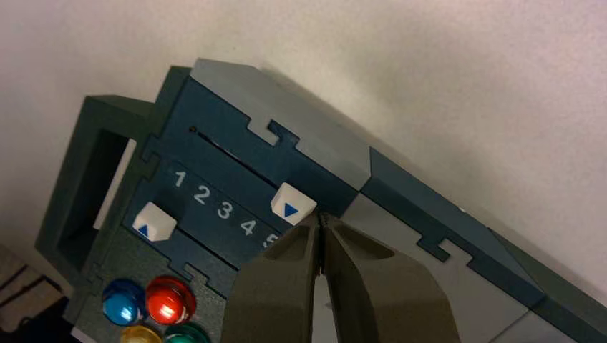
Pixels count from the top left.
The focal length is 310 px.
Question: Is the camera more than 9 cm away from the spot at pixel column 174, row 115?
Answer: Yep

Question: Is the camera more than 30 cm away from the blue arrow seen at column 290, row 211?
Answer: Nope

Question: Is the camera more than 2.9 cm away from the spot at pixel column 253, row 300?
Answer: Yep

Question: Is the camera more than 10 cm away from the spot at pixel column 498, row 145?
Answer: Yep

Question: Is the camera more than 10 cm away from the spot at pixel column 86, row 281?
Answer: Yep

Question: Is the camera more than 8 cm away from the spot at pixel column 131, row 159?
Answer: Yep

